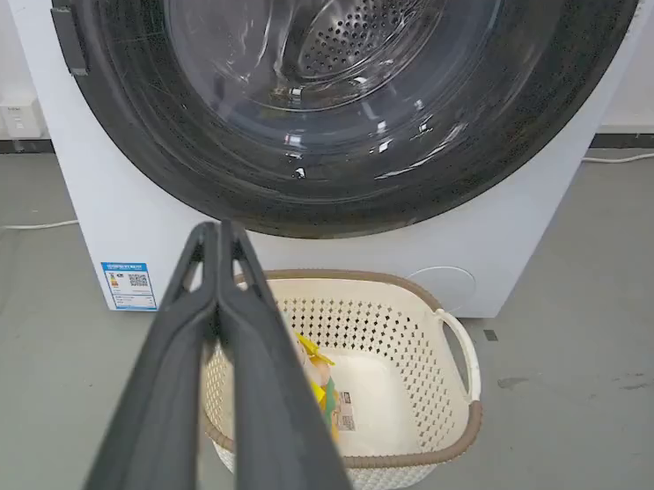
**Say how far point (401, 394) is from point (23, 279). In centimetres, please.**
67.9 centimeters

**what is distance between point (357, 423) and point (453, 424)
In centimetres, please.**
14.7 centimeters

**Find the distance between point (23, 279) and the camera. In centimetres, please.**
71.3 centimeters

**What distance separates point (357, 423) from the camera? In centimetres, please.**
60.3 centimeters

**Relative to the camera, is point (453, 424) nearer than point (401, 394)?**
yes

